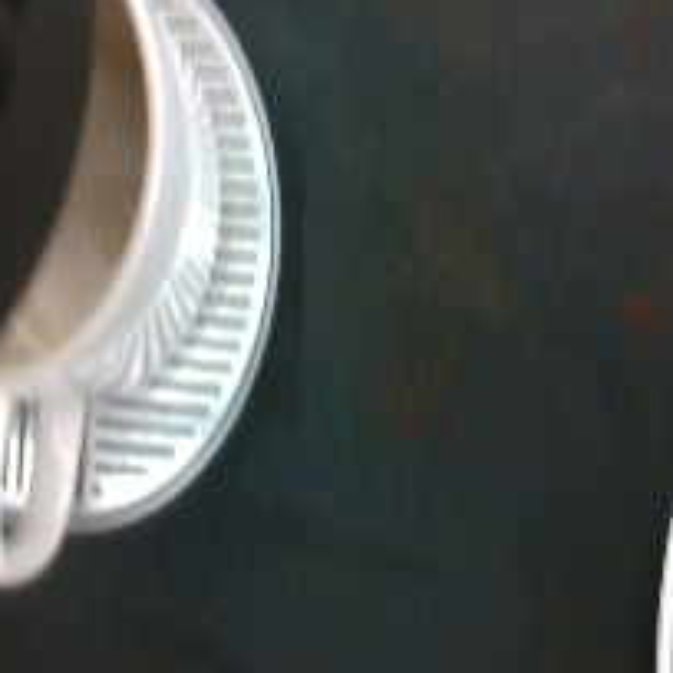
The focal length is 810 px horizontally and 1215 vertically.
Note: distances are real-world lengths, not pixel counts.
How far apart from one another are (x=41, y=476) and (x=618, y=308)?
0.228m

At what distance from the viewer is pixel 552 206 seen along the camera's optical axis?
1.103 ft

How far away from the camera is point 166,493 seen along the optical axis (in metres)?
0.312

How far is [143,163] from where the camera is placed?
30.0 centimetres

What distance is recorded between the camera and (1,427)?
0.771 ft

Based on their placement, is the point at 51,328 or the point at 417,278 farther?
the point at 417,278

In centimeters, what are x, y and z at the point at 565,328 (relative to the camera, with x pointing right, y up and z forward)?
(9.5, 0.2, 33.4)

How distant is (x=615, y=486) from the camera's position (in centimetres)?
33.1

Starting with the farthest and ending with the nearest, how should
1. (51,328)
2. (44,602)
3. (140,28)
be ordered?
(44,602), (51,328), (140,28)

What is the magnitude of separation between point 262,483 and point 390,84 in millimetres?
123

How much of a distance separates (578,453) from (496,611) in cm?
5.5

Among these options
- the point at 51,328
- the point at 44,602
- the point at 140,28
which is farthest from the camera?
the point at 44,602

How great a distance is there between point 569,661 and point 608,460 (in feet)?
0.186

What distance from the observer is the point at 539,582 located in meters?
0.330

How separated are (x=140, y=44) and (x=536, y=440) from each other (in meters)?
0.191

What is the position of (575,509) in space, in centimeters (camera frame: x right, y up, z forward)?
(9.8, -4.7, 33.1)

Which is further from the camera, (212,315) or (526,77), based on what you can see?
(526,77)

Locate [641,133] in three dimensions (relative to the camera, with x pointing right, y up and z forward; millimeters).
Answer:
(126, 56, 337)

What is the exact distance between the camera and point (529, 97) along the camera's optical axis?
1.109 ft

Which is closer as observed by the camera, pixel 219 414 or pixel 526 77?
pixel 219 414

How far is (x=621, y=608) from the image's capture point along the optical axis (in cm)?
32.9

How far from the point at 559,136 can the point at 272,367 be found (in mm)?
135

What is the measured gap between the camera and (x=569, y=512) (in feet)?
1.086
